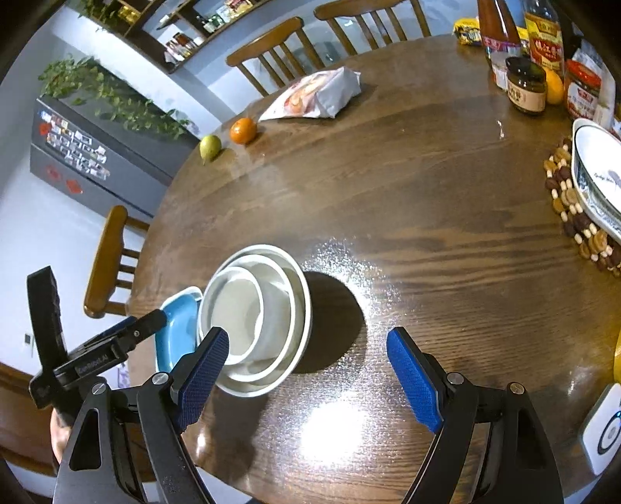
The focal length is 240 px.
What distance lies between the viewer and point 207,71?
1004mm

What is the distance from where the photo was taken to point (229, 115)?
130.7cm

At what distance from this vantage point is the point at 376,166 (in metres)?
0.262

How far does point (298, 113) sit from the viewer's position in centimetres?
35.0

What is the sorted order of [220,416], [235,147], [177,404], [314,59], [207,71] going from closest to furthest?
[177,404] → [220,416] → [235,147] → [314,59] → [207,71]

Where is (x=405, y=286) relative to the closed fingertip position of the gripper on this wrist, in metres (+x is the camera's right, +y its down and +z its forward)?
(0.085, -0.018, 0.069)

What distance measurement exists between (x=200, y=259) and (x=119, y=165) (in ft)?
3.912

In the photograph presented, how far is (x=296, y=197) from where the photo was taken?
12.26 inches

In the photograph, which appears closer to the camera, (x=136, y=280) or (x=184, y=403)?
(x=184, y=403)

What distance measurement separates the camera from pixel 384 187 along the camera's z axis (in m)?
0.246

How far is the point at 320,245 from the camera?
262mm

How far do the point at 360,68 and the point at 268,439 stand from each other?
65.1 centimetres

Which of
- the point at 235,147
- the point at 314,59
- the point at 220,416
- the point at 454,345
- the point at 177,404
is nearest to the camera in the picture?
the point at 177,404

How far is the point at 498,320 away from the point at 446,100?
0.982ft

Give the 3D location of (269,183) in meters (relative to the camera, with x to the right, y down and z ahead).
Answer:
(-0.060, -0.129, 0.356)

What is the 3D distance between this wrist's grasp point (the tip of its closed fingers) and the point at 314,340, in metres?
0.103

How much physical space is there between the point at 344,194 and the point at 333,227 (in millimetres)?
45

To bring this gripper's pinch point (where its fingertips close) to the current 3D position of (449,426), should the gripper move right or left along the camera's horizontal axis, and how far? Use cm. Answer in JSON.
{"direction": "right", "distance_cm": 4.2}

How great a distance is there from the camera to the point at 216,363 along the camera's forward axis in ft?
0.330

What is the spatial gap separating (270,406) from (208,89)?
168.0 centimetres

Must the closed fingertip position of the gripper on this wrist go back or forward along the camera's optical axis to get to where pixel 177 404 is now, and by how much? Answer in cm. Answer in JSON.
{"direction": "back", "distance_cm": 6.5}

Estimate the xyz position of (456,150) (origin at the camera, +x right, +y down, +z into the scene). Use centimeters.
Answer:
(16.8, -13.1, 21.1)

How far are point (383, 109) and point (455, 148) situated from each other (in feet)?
0.456

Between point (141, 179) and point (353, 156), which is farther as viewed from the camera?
point (141, 179)

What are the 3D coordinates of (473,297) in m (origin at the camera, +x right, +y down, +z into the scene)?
(0.137, 0.026, 0.163)

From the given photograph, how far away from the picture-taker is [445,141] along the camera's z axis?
222 mm

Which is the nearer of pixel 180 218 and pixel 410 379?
pixel 410 379
